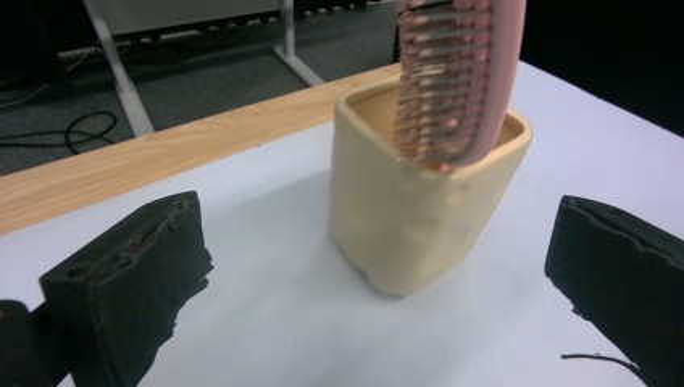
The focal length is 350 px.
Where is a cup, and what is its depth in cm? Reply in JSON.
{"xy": [420, 200], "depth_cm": 15.5}
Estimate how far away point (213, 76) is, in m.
1.603
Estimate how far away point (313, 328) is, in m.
0.208
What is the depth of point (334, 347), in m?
0.201
